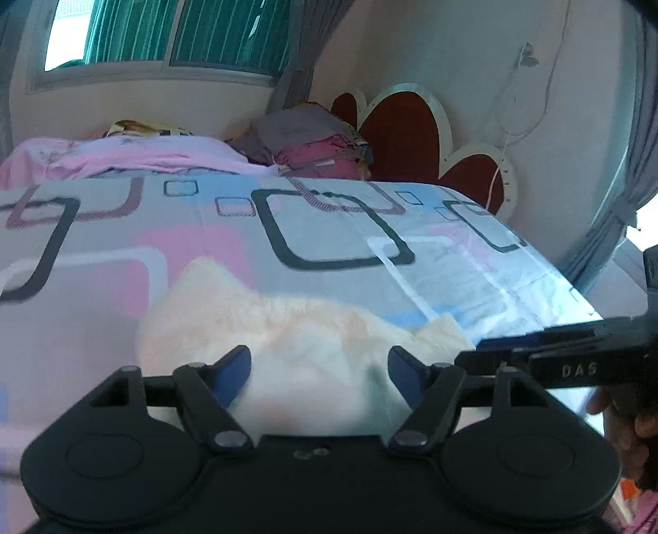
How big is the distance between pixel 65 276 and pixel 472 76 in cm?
163.9

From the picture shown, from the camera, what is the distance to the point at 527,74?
886 millimetres

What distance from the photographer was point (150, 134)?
1136mm

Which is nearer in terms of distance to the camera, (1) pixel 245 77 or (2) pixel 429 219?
(2) pixel 429 219

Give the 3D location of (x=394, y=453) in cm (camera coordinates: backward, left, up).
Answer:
(-5.7, -1.4, -3.6)

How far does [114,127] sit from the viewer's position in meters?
1.063

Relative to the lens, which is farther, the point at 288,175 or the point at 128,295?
the point at 288,175

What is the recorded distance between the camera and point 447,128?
1253mm

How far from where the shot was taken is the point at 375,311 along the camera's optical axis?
0.387 metres

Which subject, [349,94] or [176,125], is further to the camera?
[349,94]

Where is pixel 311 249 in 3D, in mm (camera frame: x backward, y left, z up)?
(-456, 23, 47)

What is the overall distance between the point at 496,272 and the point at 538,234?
0.678m

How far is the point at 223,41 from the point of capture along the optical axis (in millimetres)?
1332

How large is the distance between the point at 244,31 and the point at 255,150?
84.8cm

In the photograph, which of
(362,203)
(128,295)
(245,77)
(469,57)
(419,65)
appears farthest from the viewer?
(245,77)

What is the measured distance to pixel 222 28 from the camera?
1273mm

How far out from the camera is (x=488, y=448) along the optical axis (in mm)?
52

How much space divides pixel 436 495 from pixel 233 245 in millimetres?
402

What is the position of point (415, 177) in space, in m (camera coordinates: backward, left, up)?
(-1.444, -0.448, 0.525)

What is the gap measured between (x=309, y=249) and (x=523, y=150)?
113.9cm

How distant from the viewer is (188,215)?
0.435m

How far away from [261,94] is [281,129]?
0.449 metres

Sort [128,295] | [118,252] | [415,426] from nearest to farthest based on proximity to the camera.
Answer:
[415,426]
[128,295]
[118,252]
